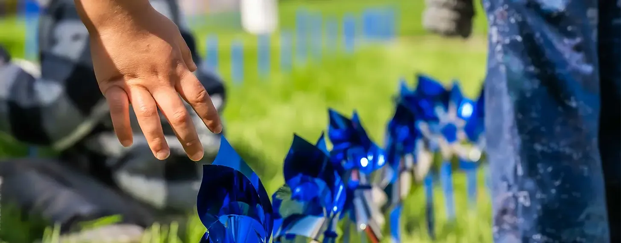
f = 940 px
How far is it from the blurred blue stake at 429,205 over to the point at 23,199? Tell me briefly. About 0.54 m apart.
Farther one, the blurred blue stake at 429,205 or the point at 500,195? Tell me briefly. The blurred blue stake at 429,205 sits farther back.
Tell me the depth offset from the glossy plastic petal at 313,179 to the point at 459,153. Tell me briefly. It's 0.37 m deeper.
Estimate how far from the lens the point at 446,157 is. Tell me briefly. Looks like 1.28 m.
I want to know how far the point at 23,199 is from the camera. Tell me briefly. About 1.27 m from the camera.
The point at 500,195 to the glossy plastic petal at 313,179, how far? Tell me briefly. They're about 0.19 m apart.
